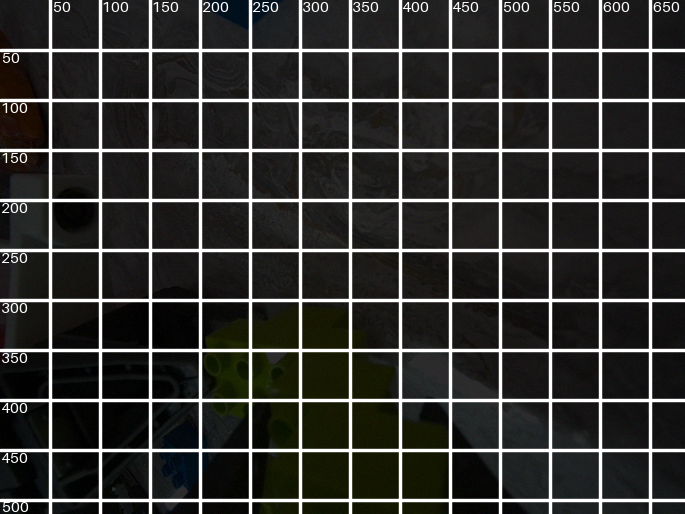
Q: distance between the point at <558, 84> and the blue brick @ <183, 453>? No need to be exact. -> 298 mm
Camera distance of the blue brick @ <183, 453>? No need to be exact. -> 224 mm
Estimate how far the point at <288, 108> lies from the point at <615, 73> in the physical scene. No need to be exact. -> 111 mm
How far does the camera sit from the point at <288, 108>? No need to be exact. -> 130 mm
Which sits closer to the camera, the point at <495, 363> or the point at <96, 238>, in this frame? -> the point at <495, 363>
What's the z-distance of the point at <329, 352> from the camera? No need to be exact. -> 98 mm
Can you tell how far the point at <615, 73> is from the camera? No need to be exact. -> 72 mm
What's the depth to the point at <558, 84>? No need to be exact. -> 79 mm
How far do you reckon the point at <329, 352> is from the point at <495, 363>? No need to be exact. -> 58 mm
